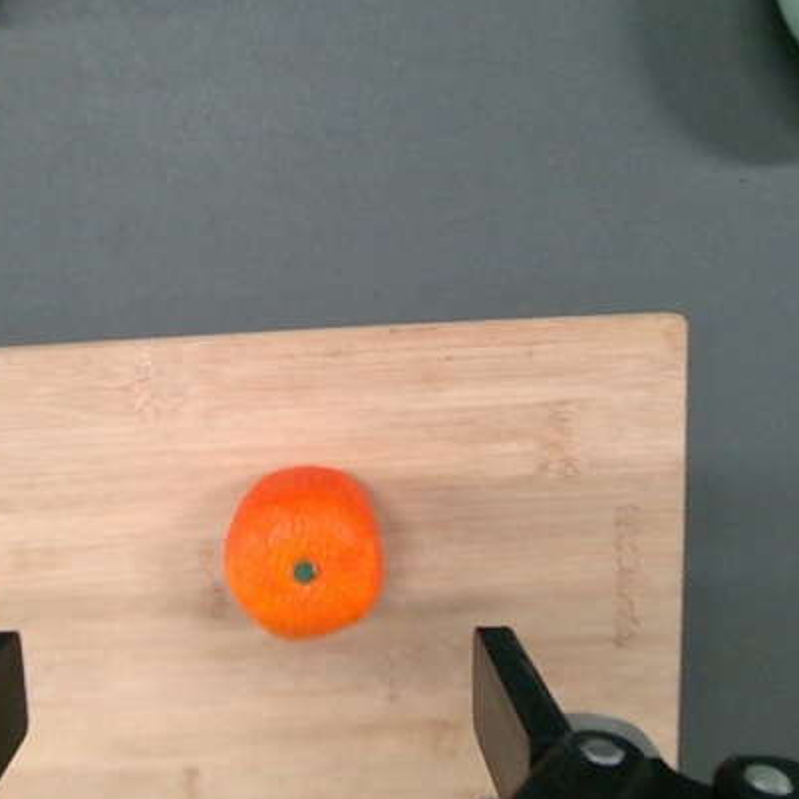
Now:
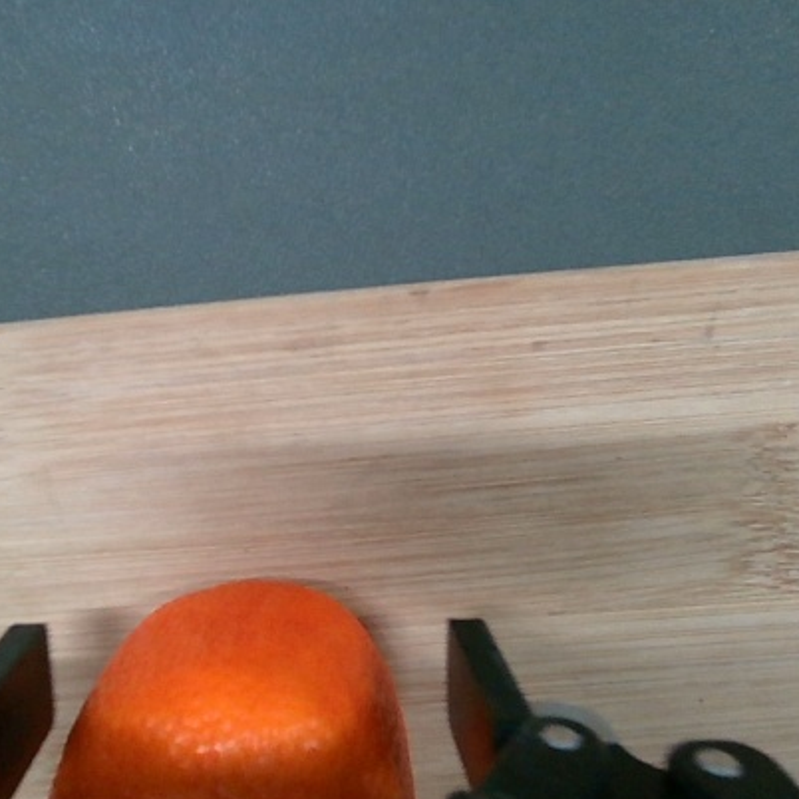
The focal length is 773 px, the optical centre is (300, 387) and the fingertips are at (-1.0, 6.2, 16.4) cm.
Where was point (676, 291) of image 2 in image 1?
[514, 335]
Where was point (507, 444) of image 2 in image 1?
[433, 405]
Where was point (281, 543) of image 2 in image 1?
[321, 450]
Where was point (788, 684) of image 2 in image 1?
[565, 526]
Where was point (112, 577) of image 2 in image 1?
[236, 464]
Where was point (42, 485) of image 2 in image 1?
[205, 418]
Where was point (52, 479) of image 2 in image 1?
[210, 415]
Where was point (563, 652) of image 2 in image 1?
[457, 508]
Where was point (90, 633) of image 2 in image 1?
[224, 492]
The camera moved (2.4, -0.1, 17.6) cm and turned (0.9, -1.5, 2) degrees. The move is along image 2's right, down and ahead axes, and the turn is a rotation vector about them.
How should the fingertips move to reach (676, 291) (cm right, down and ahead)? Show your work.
Match in image 1: (514, 335)
Lens distortion: small
Corrected for the turn = (514, 335) rotated by (-0.9, 1.5, -2) degrees = (534, 339)
Disparity in x = 534 - 676 = -142 px
Pixels from centre = 534 - 300 = 234 px
Depth = (focal length × move right - pixels from centre × move ahead) / disparity = (773 × 2.4 - 234 × 17.6) / (-142) = (1855.2 - 4118.4) / (-142) = -2263.2 / (-142) = 15.9 cm
Right of the camera = (x - centre x) × depth / focal length = (676 - 300) × 15.9 / 773 = 7.7 cm
Down from the camera = (y - centre y) × depth / focal length = (291 - 387) × 15.9 / 773 = -2.0 cm
From the fingertips = (right, down, depth) - fingertips = (7.7, -2.0, 15.9) - (-1.0, 6.2, 16.4) = (8.7, -8.2, -0.5) cm
Is that point where the fingertips would close? no
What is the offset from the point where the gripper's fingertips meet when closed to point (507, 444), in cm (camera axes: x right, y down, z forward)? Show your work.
Match in image 1: (433, 405)
Lens distortion: small
Corrected for the turn = (433, 405) rotated by (-0.9, 1.5, -2) degrees = (455, 412)
Disparity in x = 455 - 507 = -52 px
Pixels from centre = 455 - 300 = 155 px
Depth = (focal length × move right - pixels from centre × move ahead) / disparity = (773 × 2.4 - 155 × 17.6) / (-52) = (1855.2 - 2728) / (-52) = -872.8 / (-52) = 16.8 cm
Right of the camera = (x - centre x) × depth / focal length = (507 - 300) × 16.8 / 773 = 4.5 cm
Down from the camera = (y - centre y) × depth / focal length = (444 - 387) × 16.8 / 773 = 1.2 cm
From the fingertips = (right, down, depth) - fingertips = (4.5, 1.2, 16.8) - (-1.0, 6.2, 16.4) = (5.5, -5.0, 0.4) cm
Is that point where the fingertips would close? no
